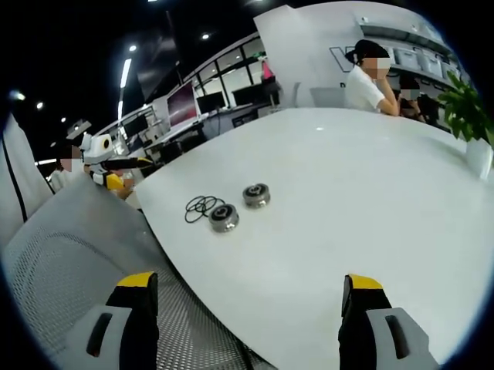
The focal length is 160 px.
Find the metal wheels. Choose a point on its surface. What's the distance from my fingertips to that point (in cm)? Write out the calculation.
Where the fingertips would meet: pixel (253, 271), depth: about 12.5 cm
Metal wheels: pixel (256, 196), depth: about 23.9 cm
Ahead = object depth - fingertip depth = 23.9 - 12.5 = 11.4 cm
Right of the fingertips: about 0.7 cm
Down from the fingertips: about -6.3 cm
Total distance = sqrt(ahead^2 + right^2 + down^2) = sqrt(11.4^2 + 0.7^2 + (-6.3)^2) = 13.0 cm
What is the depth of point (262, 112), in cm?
229.7
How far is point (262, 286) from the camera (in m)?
0.143
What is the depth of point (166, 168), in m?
0.587
